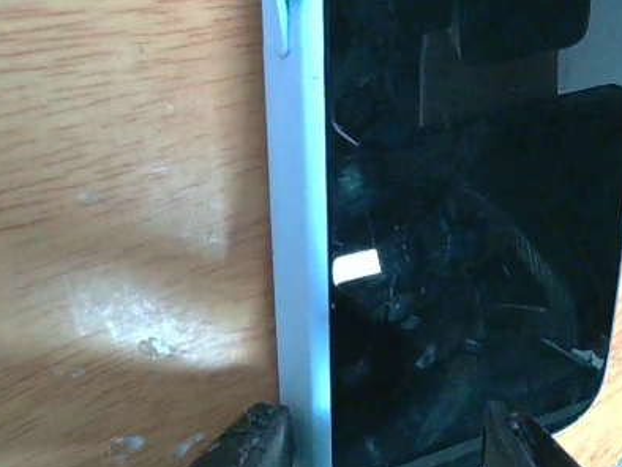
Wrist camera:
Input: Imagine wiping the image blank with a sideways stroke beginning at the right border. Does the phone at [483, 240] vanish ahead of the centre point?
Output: Yes.
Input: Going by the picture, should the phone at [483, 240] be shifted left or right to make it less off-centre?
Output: Left.
